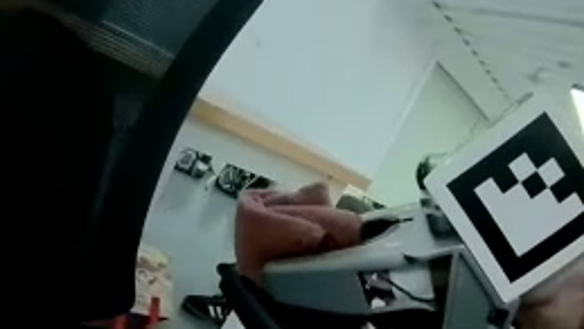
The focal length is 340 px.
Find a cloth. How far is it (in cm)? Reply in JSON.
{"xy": [278, 226], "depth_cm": 20.5}
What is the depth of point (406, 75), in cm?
353.8
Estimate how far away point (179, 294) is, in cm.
127.7
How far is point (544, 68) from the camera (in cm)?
296.4
